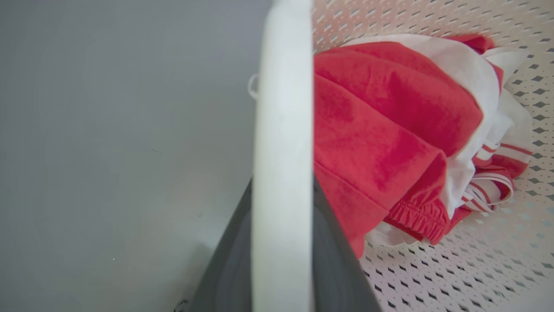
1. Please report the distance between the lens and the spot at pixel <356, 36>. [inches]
around 5.6 inches
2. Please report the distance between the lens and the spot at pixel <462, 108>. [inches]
around 4.7 inches
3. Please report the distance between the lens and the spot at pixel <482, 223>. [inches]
around 7.1 inches
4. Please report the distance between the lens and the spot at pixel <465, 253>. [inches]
around 6.4 inches
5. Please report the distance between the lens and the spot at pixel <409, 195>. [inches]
around 5.0 inches
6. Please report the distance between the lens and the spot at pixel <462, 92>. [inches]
around 4.7 inches
